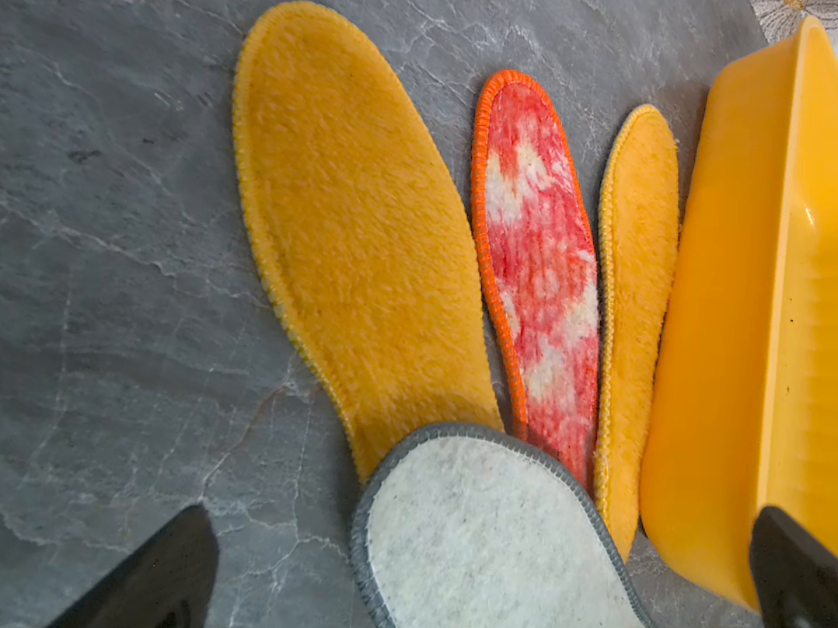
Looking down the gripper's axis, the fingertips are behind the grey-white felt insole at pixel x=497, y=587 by 1.8 inches.
